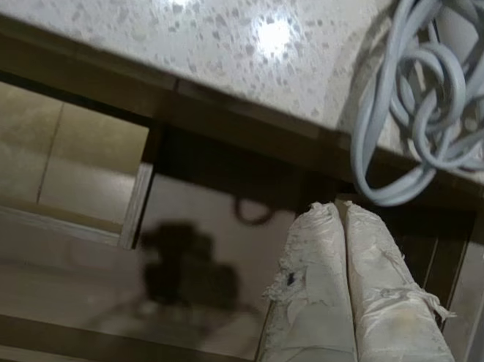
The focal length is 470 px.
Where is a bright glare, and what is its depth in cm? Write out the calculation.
Location: (274, 36)
Edge pixels: (273, 21), (275, 56)
Size in pixels = √((275 - 273)² + (56 - 21)²) = 35 px
Actual size ≈ 1.7 cm
Distance = focal length × actual size / size in pixels = 470 × 1.7 / 35 = 22.8 cm
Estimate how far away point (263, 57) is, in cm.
23.3
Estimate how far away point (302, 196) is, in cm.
84.7
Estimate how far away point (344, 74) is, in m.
0.246
